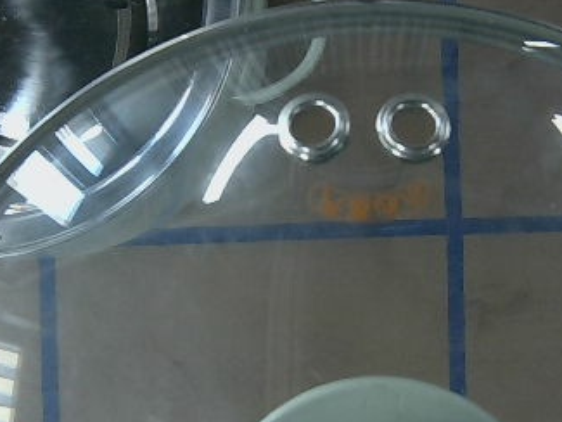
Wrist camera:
Between the surface at column 440, row 367 and the surface at column 398, row 332, the distance is 34 millimeters.
From the look of it, the surface at column 11, row 71 is 434 millimeters from the camera.
The Euclidean distance from the surface at column 445, row 294 to the surface at column 11, row 71 measures 271 millimeters.
Depth-wise, the surface at column 440, row 367 exceeds the surface at column 258, row 281 by 64 millimeters.
The distance from the surface at column 258, row 281 to the surface at column 353, row 274 is 70 millimeters.
In this image, the depth of the surface at column 398, row 332 is roughly 461 millimeters.
The distance between the lens and the surface at column 445, row 294 is 463 millimeters.
